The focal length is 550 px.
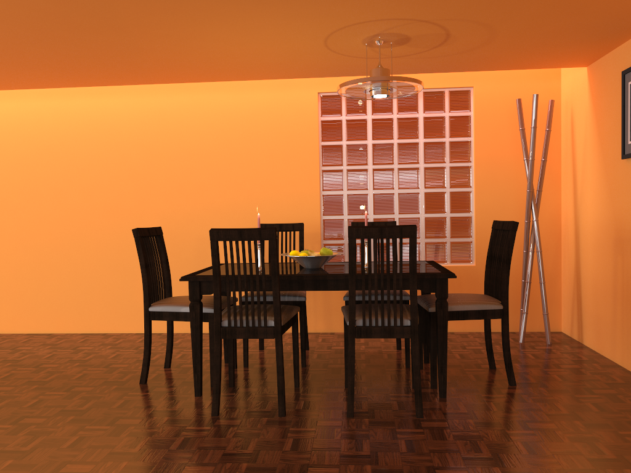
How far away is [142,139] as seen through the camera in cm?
398

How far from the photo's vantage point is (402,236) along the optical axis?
221cm

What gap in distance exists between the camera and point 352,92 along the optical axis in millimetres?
2794

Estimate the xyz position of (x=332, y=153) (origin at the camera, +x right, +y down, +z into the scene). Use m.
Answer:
(0.12, -0.60, 3.90)

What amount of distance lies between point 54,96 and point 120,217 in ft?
3.32

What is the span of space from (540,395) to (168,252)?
2.66 meters

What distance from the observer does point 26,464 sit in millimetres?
1901

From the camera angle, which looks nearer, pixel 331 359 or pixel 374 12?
pixel 374 12

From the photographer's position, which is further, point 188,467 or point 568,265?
point 568,265

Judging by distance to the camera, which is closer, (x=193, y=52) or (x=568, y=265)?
(x=193, y=52)

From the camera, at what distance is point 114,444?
2.06 metres

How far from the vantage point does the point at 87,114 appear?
4.01m

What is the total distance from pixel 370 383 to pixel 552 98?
2.38 metres

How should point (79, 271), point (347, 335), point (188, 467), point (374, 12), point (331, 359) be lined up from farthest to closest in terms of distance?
point (79, 271), point (331, 359), point (347, 335), point (374, 12), point (188, 467)

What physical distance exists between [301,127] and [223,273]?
64.0 inches

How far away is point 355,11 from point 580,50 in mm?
1430

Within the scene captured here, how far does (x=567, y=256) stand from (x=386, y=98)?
174 cm

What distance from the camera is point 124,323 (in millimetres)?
4052

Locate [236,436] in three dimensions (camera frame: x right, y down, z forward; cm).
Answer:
(-31, 77, 211)

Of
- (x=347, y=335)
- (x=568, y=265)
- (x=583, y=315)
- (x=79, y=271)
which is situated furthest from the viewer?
(x=79, y=271)

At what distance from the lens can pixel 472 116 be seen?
3.81 metres

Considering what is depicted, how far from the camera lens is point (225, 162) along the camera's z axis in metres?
3.94

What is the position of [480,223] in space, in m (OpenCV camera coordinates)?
(1.15, -0.09, 3.82)
